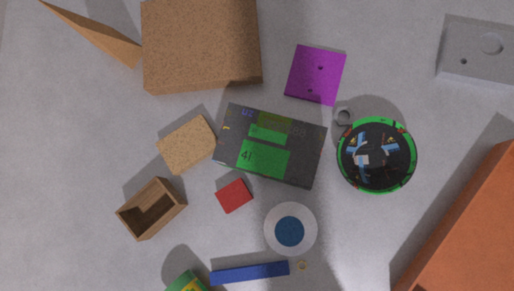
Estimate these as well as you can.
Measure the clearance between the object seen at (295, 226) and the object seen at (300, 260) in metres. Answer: 0.02
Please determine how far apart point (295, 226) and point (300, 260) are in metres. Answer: 0.16
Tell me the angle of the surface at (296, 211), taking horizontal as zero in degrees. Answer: 62
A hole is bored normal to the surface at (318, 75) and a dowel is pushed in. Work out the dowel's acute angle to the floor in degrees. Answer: 90
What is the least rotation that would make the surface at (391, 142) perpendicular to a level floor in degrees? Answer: 33
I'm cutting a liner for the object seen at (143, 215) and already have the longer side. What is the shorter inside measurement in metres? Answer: 0.04
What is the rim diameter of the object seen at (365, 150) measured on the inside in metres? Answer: 0.10
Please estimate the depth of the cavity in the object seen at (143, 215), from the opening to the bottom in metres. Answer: 0.04
